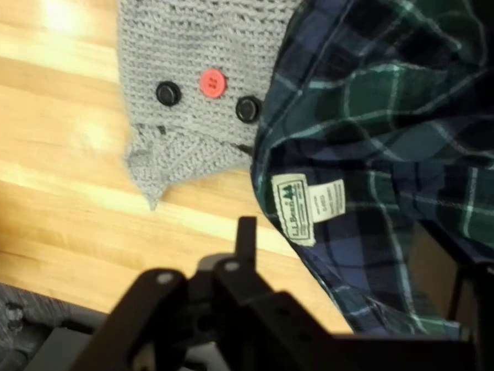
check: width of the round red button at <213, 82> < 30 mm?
Yep.
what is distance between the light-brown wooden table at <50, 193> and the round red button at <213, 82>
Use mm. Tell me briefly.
Looks like 223 mm.
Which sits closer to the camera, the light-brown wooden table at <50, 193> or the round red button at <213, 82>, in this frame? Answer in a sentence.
That's the round red button.
